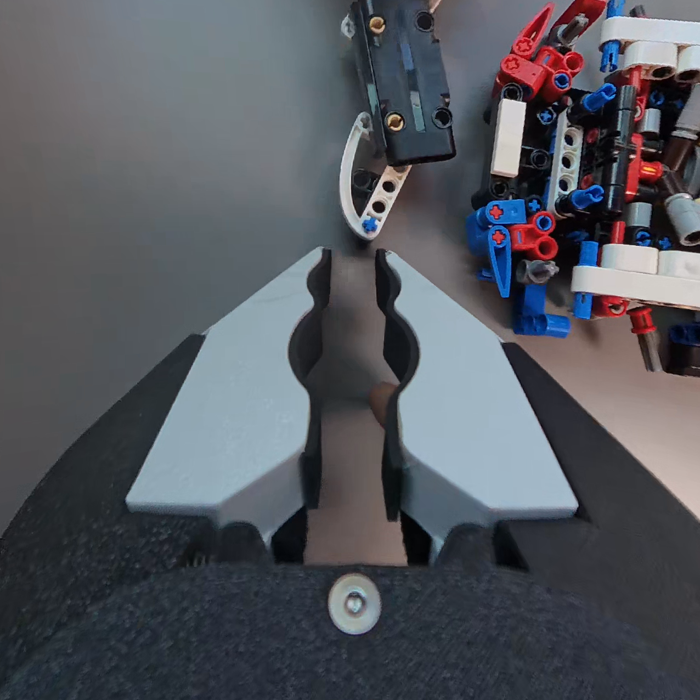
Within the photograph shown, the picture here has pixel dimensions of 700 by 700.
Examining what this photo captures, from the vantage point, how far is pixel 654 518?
2.55 inches

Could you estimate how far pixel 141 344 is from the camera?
0.15m

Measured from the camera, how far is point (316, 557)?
0.522 feet

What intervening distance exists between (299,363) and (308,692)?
0.194 feet

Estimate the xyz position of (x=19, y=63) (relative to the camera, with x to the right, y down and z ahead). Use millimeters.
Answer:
(-109, -96, 136)

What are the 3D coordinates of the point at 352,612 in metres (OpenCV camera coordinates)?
(0.000, 0.031, 0.058)

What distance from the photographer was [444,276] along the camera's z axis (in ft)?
0.52

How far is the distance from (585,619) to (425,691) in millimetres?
19

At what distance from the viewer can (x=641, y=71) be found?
0.13m

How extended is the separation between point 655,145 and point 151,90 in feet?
0.56

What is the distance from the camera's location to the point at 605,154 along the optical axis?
0.13 meters

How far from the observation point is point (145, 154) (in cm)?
14.3

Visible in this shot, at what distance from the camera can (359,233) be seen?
0.14 m

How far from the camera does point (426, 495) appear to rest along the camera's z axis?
0.243 feet

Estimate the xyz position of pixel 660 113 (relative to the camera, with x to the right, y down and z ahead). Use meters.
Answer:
(0.101, -0.078, 0.133)
